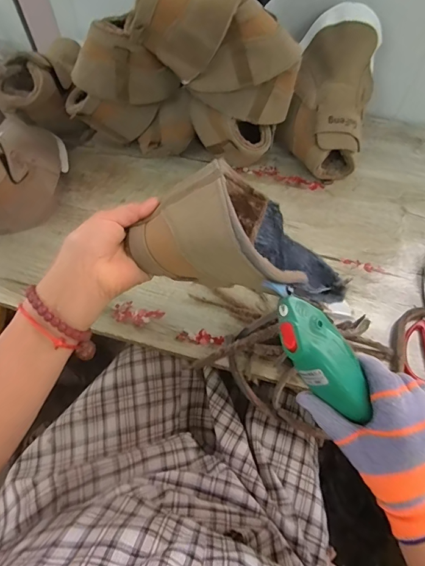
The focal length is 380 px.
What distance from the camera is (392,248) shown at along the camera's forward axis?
0.63 meters

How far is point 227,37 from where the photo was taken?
471 mm

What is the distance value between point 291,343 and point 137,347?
301mm

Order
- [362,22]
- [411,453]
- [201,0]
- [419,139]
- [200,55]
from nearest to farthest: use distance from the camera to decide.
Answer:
[411,453] → [201,0] → [200,55] → [362,22] → [419,139]

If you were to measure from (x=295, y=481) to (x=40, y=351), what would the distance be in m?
0.37

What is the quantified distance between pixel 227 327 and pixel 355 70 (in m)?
0.49

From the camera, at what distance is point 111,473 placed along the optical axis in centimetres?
47.2

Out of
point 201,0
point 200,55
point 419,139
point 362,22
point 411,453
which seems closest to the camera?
point 411,453

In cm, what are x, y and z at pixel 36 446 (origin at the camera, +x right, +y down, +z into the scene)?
(-22.2, 20.6, 50.3)

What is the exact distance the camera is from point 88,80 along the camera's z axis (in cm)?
58.4

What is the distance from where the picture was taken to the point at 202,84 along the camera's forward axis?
1.742ft

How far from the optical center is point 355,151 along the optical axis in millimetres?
667

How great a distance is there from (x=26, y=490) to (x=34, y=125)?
1.910ft

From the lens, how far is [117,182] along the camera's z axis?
696 millimetres

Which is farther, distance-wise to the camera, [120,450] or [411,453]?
[120,450]

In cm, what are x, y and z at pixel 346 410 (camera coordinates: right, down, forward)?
(11.3, 10.7, 32.5)

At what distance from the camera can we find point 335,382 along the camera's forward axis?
0.32 metres

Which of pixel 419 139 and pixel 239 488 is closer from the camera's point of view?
pixel 239 488

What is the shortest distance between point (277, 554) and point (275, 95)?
58.5cm

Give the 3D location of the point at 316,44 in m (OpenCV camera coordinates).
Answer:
(0.177, -0.408, 0.622)

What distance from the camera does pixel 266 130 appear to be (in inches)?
24.34

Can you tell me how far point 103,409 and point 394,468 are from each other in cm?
36.1

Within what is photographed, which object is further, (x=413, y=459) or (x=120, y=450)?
(x=120, y=450)
